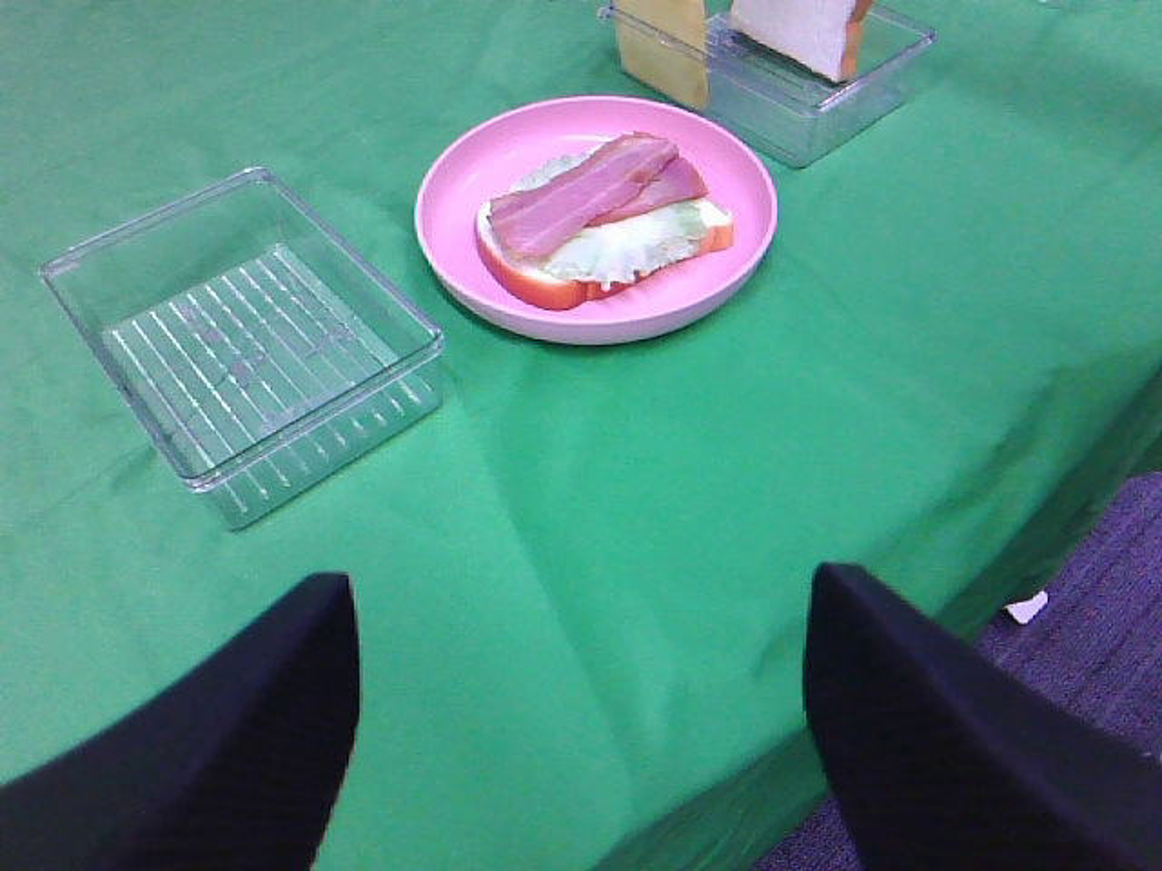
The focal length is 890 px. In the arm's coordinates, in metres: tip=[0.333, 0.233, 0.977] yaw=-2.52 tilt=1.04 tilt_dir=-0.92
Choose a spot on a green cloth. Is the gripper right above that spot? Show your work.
Green cloth: at (583, 552)
Spot straight below the gripper: below the picture
Gap right in the picture: about -0.001 m
Gap up in the picture: about 0.147 m
Picture right, in the arm's axes = (cos(yaw), sin(yaw)) = (cos(-2.52), sin(-2.52)) = (-0.813, -0.582)
Picture up, in the arm's axes = (-sin(yaw), cos(yaw)) = (0.582, -0.813)
Move = gap right * picture right + gap up * picture up = -0.001 * (-0.813, -0.582) + 0.147 * (0.582, -0.813) = (0.086, -0.119) m
New position = tip + move = (0.333, 0.233) + (0.086, -0.119) = (0.419, 0.114) m
Length of the move = sqrt(0.086^2 + (-0.119)^2) = 0.147 m
Lined up (within 0.02 m)? 0.147 >= 0.02, so no
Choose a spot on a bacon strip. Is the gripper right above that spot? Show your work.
Bacon strip: at (534, 222)
Spot straight below the gripper: below the picture
Gap right in the picture: about -0.030 m
Gap up in the picture: about 0.346 m
Picture right, in the arm's axes = (cos(yaw), sin(yaw)) = (cos(-2.52), sin(-2.52)) = (-0.813, -0.582)
Picture up, in the arm's axes = (-sin(yaw), cos(yaw)) = (0.582, -0.813)
Move = gap right * picture right + gap up * picture up = -0.030 * (-0.813, -0.582) + 0.346 * (0.582, -0.813) = (0.226, -0.264) m
New position = tip + move = (0.333, 0.233) + (0.226, -0.264) = (0.559, -0.031) m
Length of the move = sqrt(0.226^2 + (-0.264)^2) = 0.348 m
Lined up (within 0.02 m)? 0.348 >= 0.02, so no
